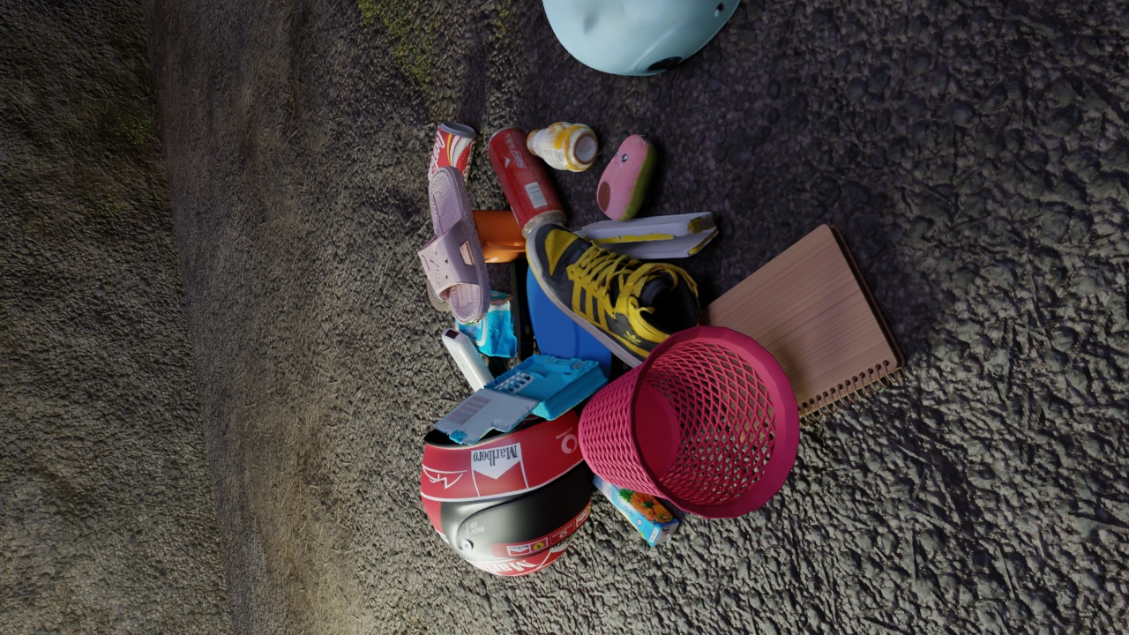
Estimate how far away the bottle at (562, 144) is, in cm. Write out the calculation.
Edges: (526, 146), (598, 146)
Real size across the view ≈ 9.6 cm
Apparent size = 598 − 526 = 72 px
Focal length ≈ 810 px
Depth = focal length × real size / apparent size = 810 × 9.6 / 72 = 108.0 cm
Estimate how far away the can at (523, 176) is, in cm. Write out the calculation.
Edges: (501, 129), (543, 222)
Real size across the view ≈ 14.5 cm
Apparent size = √((543 − 501)² + (222 − 129)²) = 102 px
Depth = focal length × real size / apparent size = 810 × 14.5 / 102 = 115.1 cm
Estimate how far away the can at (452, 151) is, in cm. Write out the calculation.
Edges: (441, 123), (430, 179)
Real size across the view ≈ 9.3 cm
Apparent size = √((441 − 430)² + (179 − 123)²) = 57 px
Depth = focal length × real size / apparent size = 810 × 9.3 / 57 = 132.2 cm
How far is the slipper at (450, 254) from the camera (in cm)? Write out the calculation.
Edges: (434, 172), (472, 323)
Real size across the view ≈ 22.1 cm
Apparent size = √((472 − 434)² + (323 − 172)²) = 156 px
Depth = focal length × real size / apparent size = 810 × 22.1 / 156 = 114.8 cm
